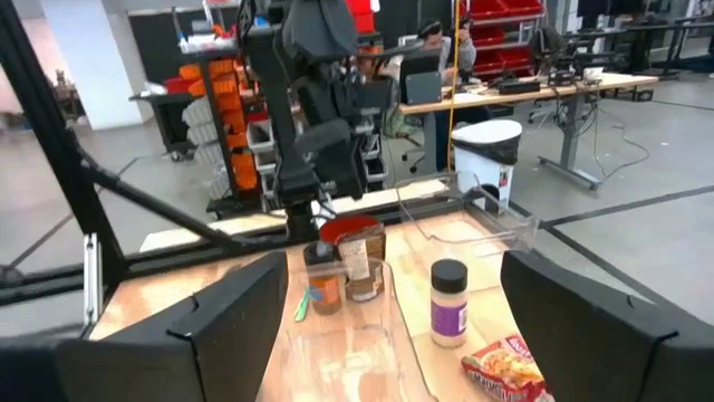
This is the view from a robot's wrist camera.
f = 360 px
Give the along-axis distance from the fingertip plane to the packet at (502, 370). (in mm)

200

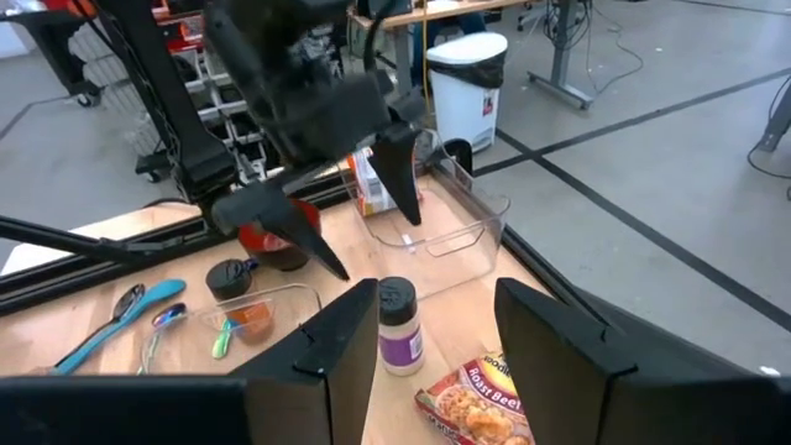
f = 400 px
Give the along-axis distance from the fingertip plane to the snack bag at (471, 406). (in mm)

173

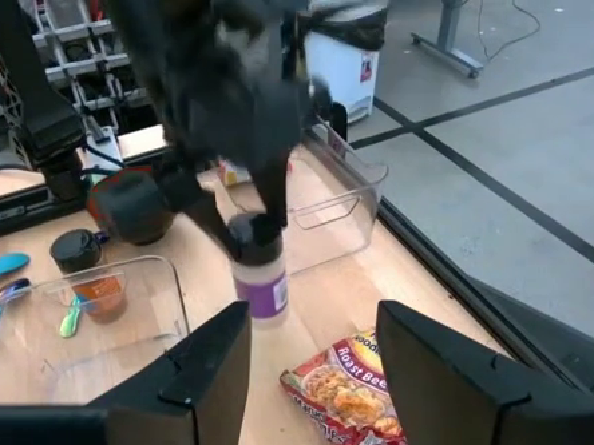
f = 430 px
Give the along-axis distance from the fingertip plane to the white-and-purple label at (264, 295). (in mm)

225

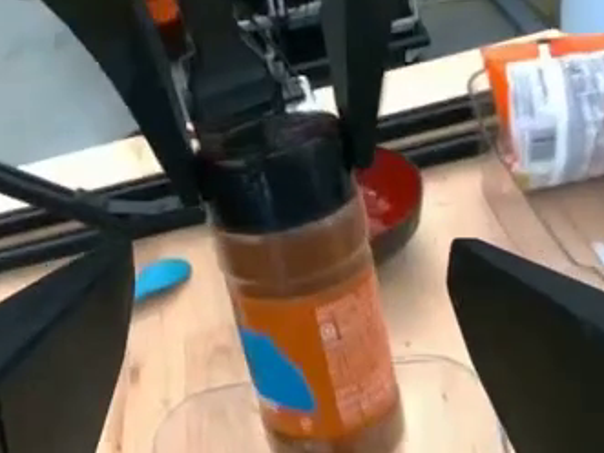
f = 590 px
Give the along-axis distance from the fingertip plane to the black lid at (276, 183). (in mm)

39

